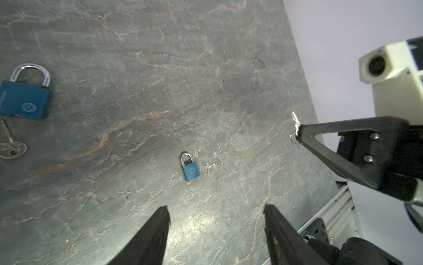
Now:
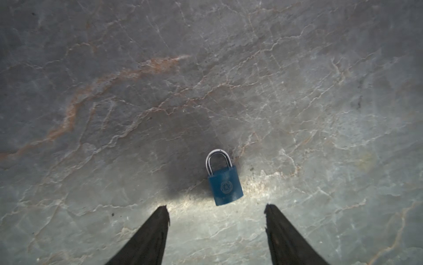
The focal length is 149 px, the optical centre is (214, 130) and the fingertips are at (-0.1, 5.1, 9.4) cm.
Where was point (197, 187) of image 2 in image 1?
[176, 175]
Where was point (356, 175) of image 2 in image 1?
[247, 162]
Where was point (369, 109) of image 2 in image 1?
[246, 134]
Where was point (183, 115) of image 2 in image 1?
[168, 138]
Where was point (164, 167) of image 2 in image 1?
[158, 165]
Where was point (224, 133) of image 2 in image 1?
[188, 146]
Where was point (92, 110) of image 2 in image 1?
[118, 136]
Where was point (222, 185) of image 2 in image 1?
[190, 169]
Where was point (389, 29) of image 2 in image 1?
[246, 103]
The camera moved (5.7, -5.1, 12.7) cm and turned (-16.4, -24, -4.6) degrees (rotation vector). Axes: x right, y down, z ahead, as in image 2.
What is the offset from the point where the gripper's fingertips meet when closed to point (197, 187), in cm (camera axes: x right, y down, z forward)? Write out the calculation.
In image 1: (176, 175)
Lens distortion: small
Without the rotation = (176, 175) rotated by (16.4, 24, 4.6) degrees = (238, 130)
Parallax in y = 130 - 187 = -57 px
Pixels from centre = 130 - 130 = 0 px
Depth = (focal length * move down - pixels from centre * move ahead) / parallax = (149 * (-5.1) - 0 * 12.7) / (-57) = (-759.9 - 0) / (-57) = -759.9 / (-57) = 13.3 cm
Right of the camera: about -1.5 cm
Down from the camera: about 4.7 cm
Offset = (right, down, depth) - fingertips = (-1.5, 4.7, 13.3) - (-0.1, 5.1, 9.4) = (-1.4, -0.4, 3.9) cm
Would closing now pinch that exact spot? no
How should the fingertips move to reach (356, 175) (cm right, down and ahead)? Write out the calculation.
In image 1: (247, 162)
Lens distortion: small
Without the rotation = (247, 162) rotated by (16.4, 24, 4.6) degrees = (321, 126)
Parallax in y = 126 - 175 = -49 px
Pixels from centre = 126 - 130 = -4 px
Depth = (focal length * move down - pixels from centre * move ahead) / parallax = (149 * (-5.1) - (-4) * 12.7) / (-49) = (-759.9 - (-50.8)) / (-49) = -709.1 / (-49) = 14.5 cm
Right of the camera: about 13.9 cm
Down from the camera: about 4.1 cm
Offset = (right, down, depth) - fingertips = (13.9, 4.1, 14.5) - (-0.1, 5.1, 9.4) = (14.0, -1.0, 5.1) cm
Would closing now pinch that exact spot? no
